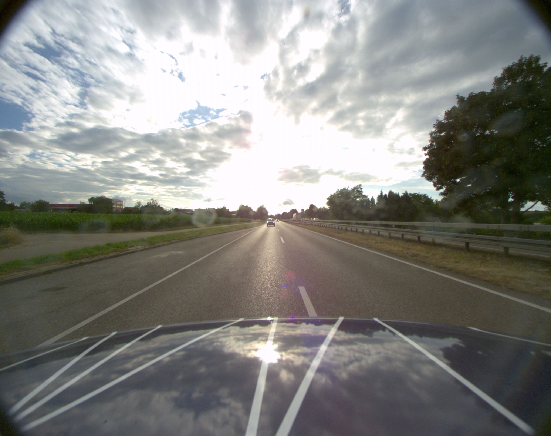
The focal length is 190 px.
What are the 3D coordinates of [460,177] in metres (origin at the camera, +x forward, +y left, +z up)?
(18.05, -17.13, 3.97)

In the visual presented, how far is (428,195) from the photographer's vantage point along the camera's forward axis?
73.6 meters

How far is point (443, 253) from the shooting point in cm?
830

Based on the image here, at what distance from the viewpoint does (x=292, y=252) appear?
932cm

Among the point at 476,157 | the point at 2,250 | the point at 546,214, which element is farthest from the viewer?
the point at 546,214

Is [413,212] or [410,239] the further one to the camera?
[413,212]

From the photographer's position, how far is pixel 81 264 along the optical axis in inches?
271

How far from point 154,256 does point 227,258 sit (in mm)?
3560

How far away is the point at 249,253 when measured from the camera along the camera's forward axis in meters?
9.29

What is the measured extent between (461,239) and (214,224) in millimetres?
38110

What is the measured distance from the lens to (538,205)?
44.7 ft

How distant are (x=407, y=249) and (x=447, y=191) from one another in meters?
16.6

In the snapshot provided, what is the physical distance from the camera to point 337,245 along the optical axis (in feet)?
36.0

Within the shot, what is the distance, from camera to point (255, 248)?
1099 cm

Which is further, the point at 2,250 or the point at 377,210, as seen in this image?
the point at 377,210

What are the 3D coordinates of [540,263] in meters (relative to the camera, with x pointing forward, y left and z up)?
(6.16, -8.41, -1.36)

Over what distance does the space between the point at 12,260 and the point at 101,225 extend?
43.9 ft

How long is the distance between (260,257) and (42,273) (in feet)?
22.5

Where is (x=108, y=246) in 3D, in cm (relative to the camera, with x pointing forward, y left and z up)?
(972, 845, -131)

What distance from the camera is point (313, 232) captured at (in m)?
20.5

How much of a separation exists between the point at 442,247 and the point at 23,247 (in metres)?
21.1

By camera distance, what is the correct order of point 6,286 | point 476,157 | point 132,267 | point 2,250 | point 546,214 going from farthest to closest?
point 546,214, point 476,157, point 2,250, point 132,267, point 6,286
